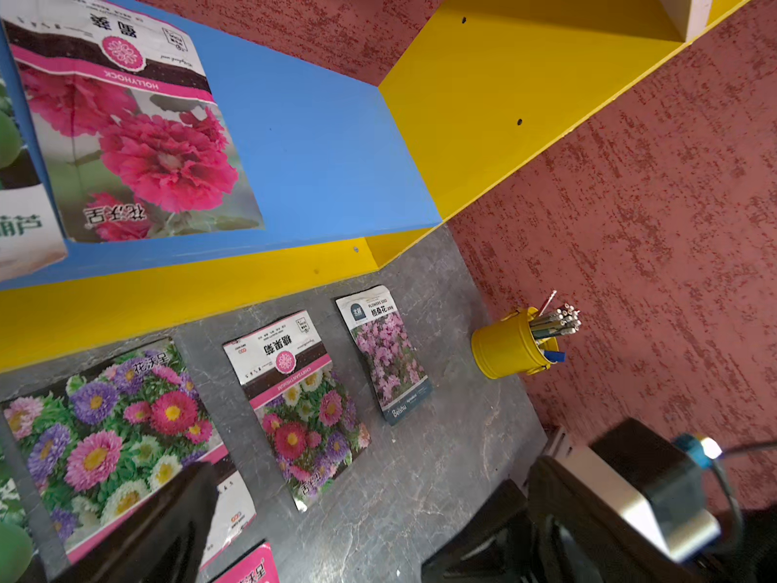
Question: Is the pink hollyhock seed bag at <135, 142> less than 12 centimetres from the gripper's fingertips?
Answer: No.

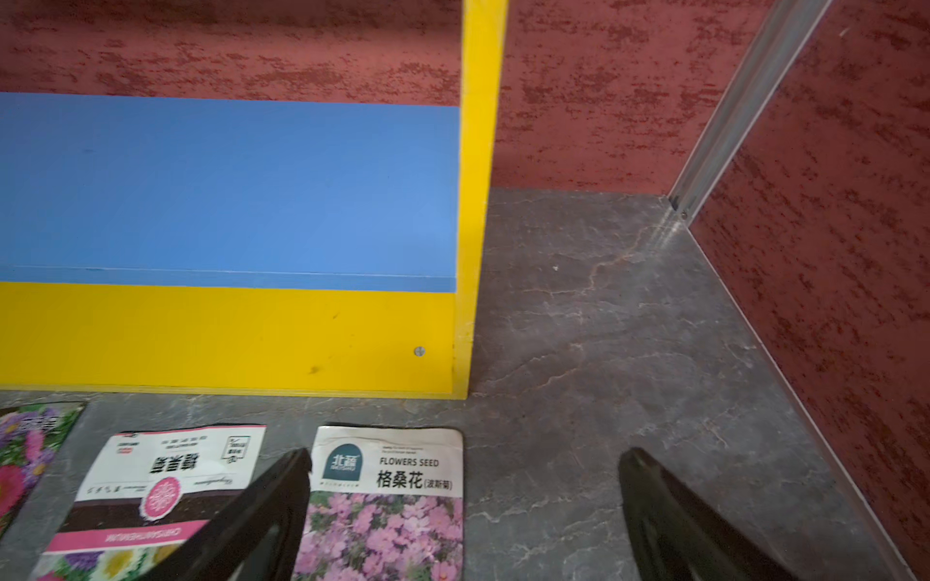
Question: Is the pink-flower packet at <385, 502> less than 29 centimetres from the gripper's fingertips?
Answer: Yes.

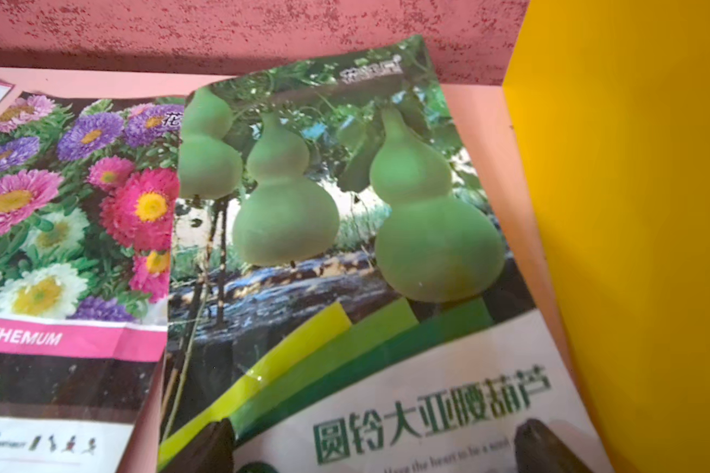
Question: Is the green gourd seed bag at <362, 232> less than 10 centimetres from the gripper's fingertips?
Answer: Yes.

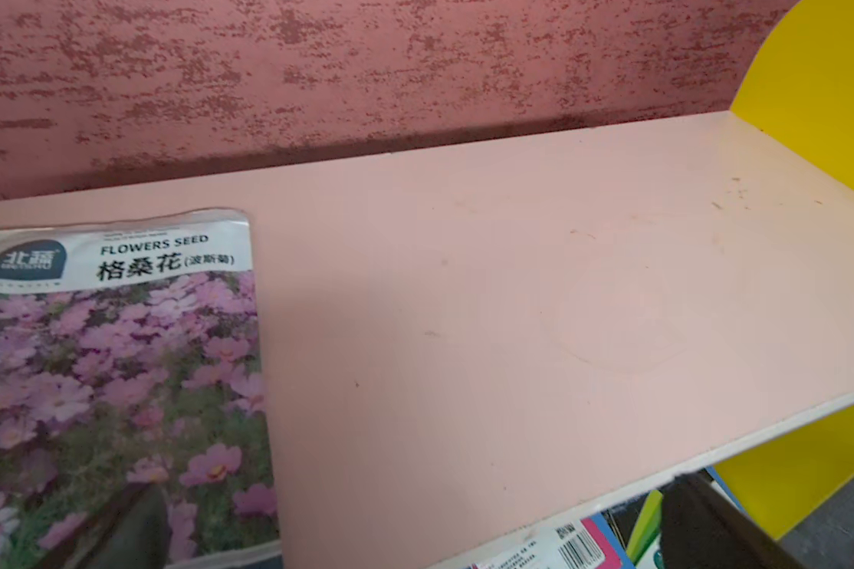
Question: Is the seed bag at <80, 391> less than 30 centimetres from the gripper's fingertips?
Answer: Yes.

